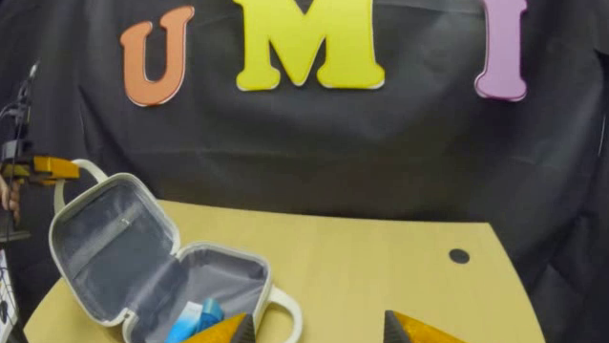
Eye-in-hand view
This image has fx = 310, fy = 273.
Of the spot at (48, 200) and the spot at (371, 15), which lies nearer to the camera?
The spot at (371, 15)
Camera-to-spot at (504, 125) range in cm?
Approx. 63.6 cm
the spot at (354, 340) further than 18 cm from cam
Answer yes or no.
Yes
How far is the spot at (164, 11) from me, looking through this camera in cm?
Approx. 69.6 cm
What is the true 3D distance from the spot at (300, 41) to the spot at (164, 11) in cm?
Approx. 40.6 cm
Give me the range from the camera to the spot at (300, 41). In cm, please.
Approx. 66.9 cm
